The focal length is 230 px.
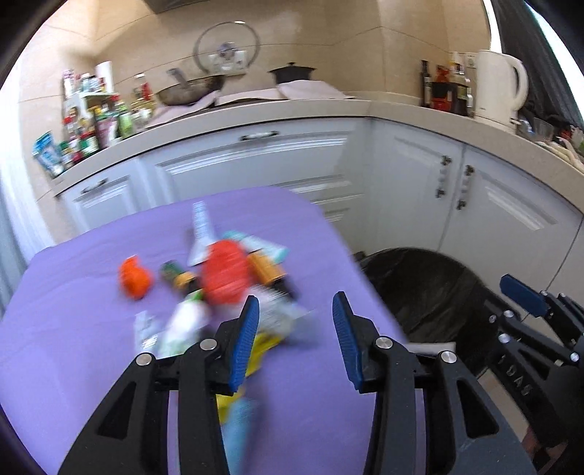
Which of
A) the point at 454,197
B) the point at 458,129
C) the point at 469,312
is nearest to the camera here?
the point at 469,312

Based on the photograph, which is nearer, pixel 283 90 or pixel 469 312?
pixel 469 312

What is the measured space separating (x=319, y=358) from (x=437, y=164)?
1.880ft

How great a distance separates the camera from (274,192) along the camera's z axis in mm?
415

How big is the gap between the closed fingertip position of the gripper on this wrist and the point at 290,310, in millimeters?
29

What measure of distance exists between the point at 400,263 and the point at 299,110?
522 millimetres

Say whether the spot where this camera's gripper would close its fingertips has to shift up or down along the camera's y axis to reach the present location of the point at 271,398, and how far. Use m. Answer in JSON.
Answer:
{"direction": "down", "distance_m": 0.076}

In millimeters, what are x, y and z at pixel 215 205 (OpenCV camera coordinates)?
(-144, -73, 382)

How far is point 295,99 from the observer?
1.874 ft

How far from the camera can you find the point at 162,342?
0.480 feet

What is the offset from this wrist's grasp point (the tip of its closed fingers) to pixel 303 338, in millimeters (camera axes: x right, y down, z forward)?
(6, 37, 32)

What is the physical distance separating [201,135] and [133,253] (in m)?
0.436

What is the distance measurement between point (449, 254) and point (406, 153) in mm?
329

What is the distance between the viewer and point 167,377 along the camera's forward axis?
0.060 m

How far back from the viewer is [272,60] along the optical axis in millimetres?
870

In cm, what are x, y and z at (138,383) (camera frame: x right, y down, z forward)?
(-5.2, 4.6, 5.0)

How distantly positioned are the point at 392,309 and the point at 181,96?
0.929m

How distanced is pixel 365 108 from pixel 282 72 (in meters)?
0.386

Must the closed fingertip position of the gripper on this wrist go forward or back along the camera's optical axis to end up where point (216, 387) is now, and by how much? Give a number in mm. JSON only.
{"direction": "back", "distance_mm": 68}

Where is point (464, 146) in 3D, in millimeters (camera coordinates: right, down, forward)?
(398, -234, 377)

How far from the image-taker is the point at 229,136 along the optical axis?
0.591 meters

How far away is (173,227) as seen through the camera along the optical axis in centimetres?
33.7

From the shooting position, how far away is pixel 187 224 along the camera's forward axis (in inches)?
13.44

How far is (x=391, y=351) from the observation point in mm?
69

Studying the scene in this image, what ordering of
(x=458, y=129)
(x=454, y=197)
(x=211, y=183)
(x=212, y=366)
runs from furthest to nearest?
1. (x=211, y=183)
2. (x=454, y=197)
3. (x=458, y=129)
4. (x=212, y=366)

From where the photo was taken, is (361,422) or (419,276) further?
(419,276)

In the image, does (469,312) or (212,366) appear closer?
(212,366)
